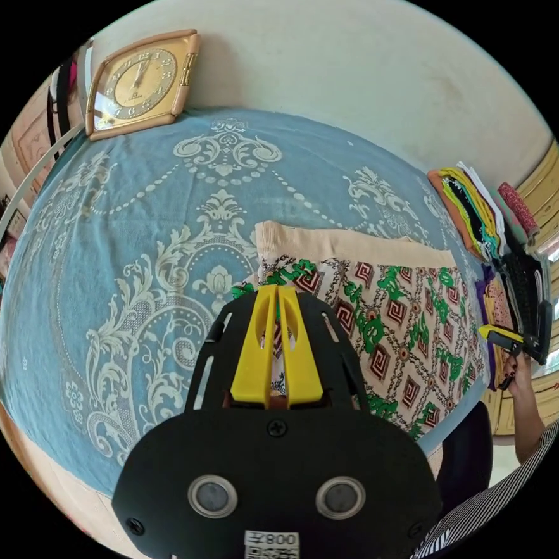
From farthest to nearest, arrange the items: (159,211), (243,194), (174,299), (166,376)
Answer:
(243,194) > (159,211) > (174,299) > (166,376)

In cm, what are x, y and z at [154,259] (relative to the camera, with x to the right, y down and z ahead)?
(-19.8, -3.6, 24.2)

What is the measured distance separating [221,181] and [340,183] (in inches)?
12.01

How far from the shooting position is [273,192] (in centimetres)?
35.5

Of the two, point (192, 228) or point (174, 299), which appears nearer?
point (174, 299)

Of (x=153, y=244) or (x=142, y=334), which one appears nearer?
(x=142, y=334)

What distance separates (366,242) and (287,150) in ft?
1.12

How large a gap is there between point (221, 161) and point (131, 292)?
0.35 metres

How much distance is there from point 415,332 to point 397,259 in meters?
0.17

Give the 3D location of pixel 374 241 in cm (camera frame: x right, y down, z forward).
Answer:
(21.2, -8.8, 36.3)

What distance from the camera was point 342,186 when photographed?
425 mm

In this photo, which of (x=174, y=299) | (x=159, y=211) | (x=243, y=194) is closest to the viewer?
(x=174, y=299)

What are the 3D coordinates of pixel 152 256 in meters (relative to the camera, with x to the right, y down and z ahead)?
(-0.205, -0.041, 0.243)

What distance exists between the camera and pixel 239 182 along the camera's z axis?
0.35 meters

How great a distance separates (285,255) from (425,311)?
0.34m

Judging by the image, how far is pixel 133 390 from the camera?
6.31 inches

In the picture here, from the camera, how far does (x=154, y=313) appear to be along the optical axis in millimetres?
212

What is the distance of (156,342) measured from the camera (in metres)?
0.20

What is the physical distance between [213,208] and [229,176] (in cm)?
10.6

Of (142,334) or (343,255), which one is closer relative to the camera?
(142,334)

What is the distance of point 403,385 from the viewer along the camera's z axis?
0.23 metres

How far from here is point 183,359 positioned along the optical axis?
198mm

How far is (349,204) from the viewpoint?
400mm
